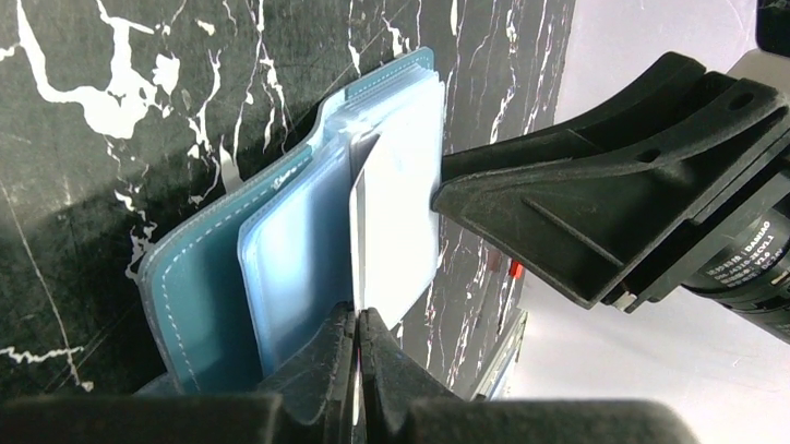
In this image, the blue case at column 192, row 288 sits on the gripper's left.
